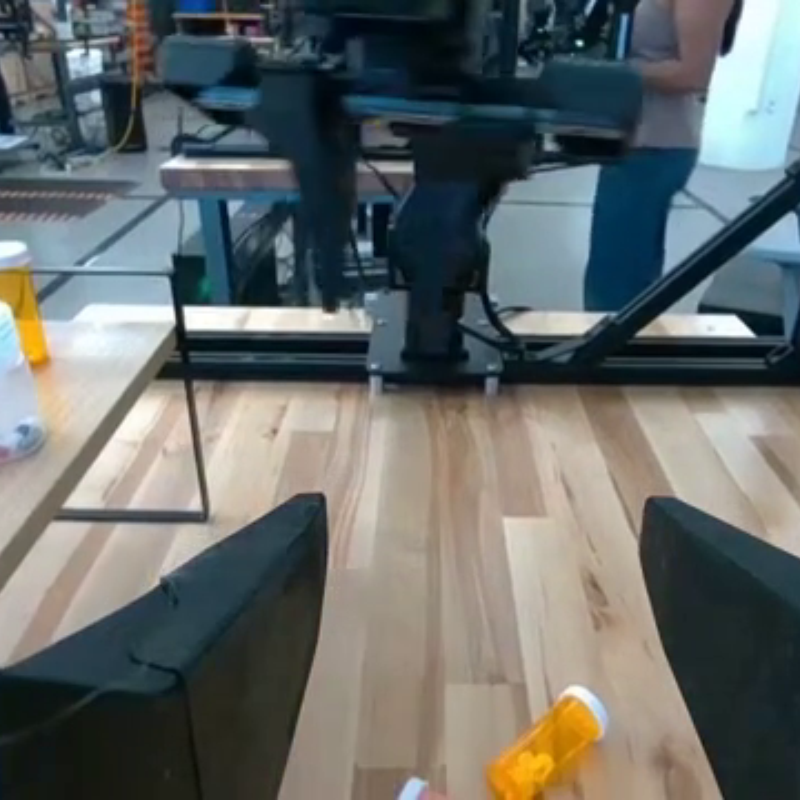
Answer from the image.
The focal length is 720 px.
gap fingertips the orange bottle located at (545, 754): 27.3 cm
